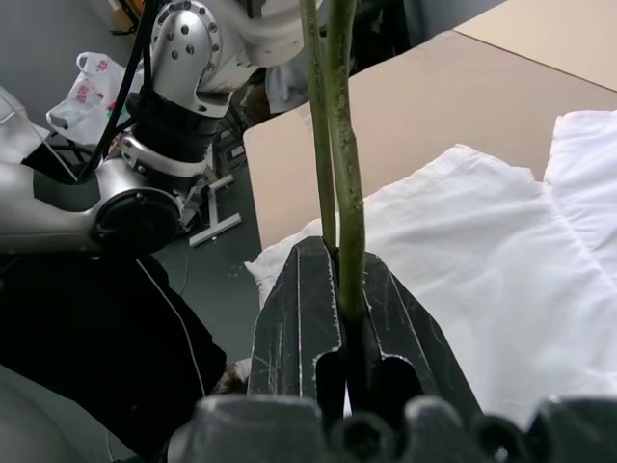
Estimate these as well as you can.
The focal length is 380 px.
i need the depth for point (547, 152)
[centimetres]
33.8

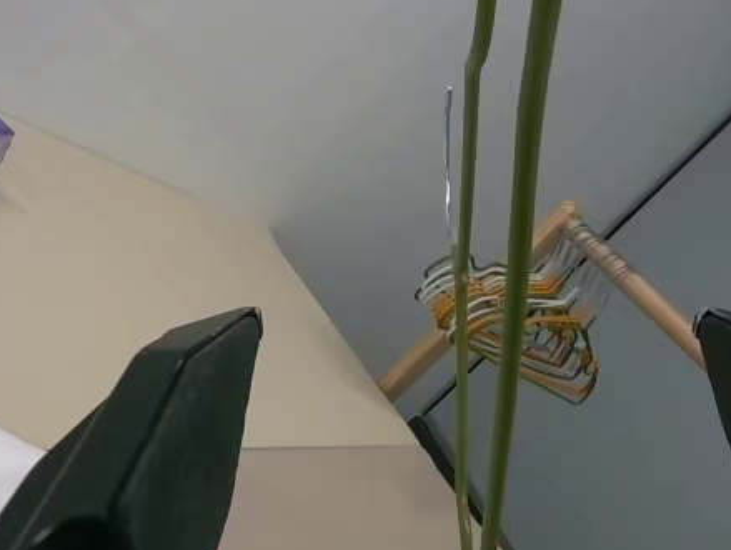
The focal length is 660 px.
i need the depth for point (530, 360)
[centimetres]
77.2

